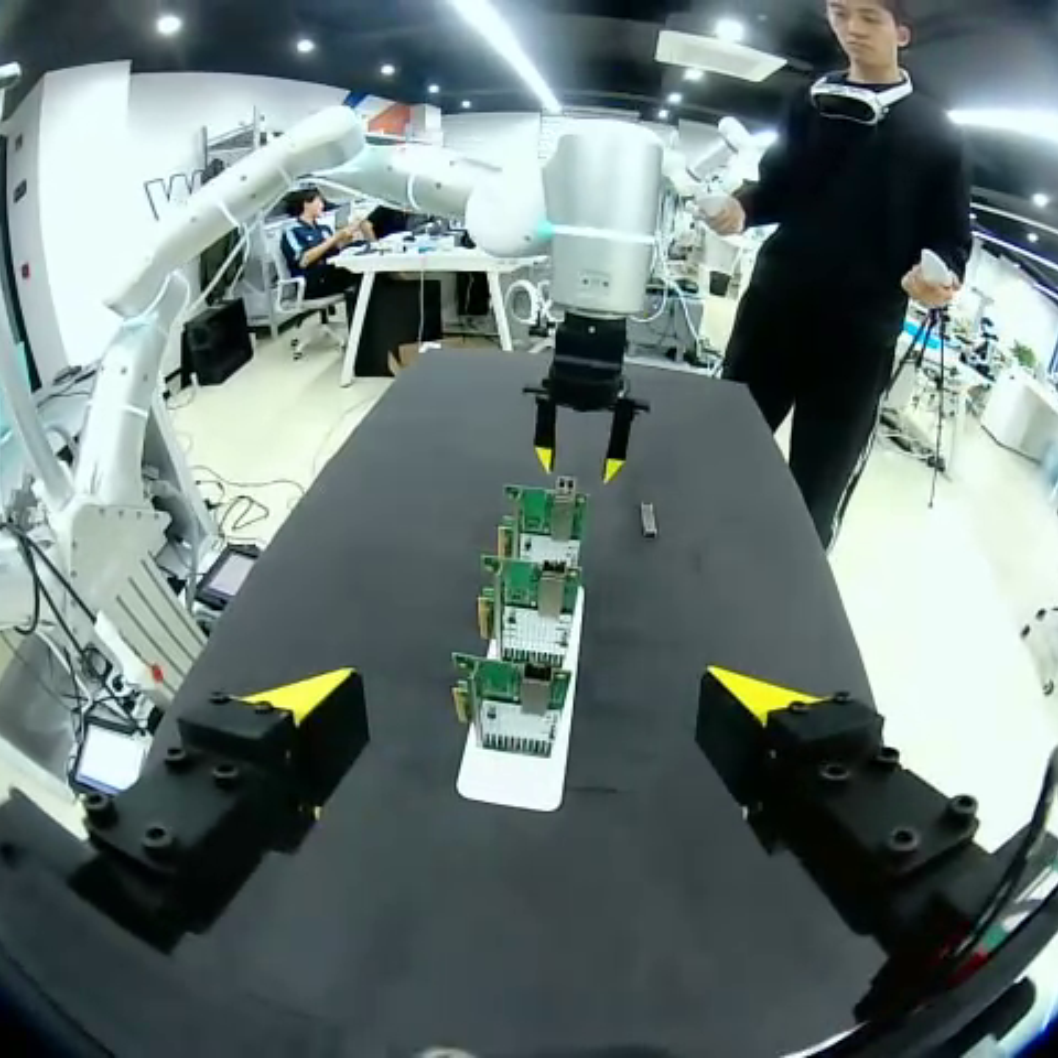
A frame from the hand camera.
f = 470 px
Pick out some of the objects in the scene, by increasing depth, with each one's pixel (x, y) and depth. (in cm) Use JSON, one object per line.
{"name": "green circuit board", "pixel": [481, 679], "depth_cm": 24.6}
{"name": "green circuit board", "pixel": [519, 583], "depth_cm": 29.9}
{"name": "white plastic tray", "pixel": [519, 781], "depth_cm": 31.5}
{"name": "green circuit board", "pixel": [558, 512], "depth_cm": 35.3}
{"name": "white desk", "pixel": [384, 261], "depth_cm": 205.0}
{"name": "white office chair", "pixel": [289, 300], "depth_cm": 269.1}

